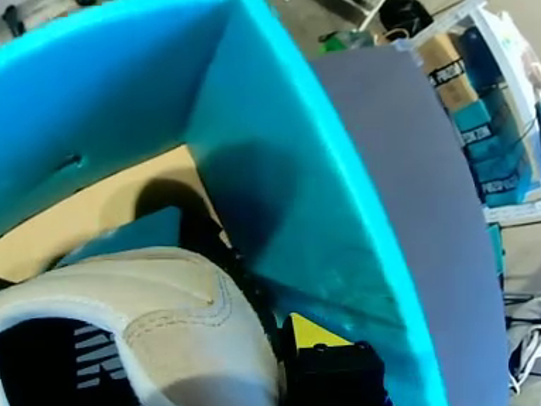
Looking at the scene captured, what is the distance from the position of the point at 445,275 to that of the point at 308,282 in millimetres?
249

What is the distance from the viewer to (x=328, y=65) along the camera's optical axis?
27.0 cm

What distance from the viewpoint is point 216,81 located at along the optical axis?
11.0cm

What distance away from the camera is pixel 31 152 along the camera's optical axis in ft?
0.300

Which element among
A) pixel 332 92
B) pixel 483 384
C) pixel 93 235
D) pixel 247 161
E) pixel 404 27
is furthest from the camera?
pixel 404 27

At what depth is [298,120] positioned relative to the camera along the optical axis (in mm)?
79

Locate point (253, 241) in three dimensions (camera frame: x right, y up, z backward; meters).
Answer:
(-0.009, -0.020, -0.157)

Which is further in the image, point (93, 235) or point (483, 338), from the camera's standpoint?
point (483, 338)

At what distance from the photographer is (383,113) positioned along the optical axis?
11.21 inches

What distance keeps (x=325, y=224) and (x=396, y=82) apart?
11.28 inches

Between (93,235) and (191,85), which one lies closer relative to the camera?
(191,85)

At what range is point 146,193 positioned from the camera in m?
0.181

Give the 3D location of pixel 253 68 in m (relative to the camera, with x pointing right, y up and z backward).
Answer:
(-0.005, 0.041, -0.084)

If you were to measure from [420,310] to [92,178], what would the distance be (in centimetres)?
18.2

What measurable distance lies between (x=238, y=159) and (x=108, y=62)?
6.8cm

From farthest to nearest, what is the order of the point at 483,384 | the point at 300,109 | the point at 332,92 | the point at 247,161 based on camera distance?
1. the point at 483,384
2. the point at 332,92
3. the point at 247,161
4. the point at 300,109

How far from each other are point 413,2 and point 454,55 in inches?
37.31

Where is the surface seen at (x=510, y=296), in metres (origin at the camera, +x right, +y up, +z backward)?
(1.437, -0.551, -1.282)

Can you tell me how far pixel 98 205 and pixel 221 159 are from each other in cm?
9.1

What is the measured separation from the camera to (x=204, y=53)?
0.097m

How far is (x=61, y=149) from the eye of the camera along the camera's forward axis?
0.106m

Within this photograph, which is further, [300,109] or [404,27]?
[404,27]

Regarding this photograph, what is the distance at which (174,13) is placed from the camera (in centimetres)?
6.9
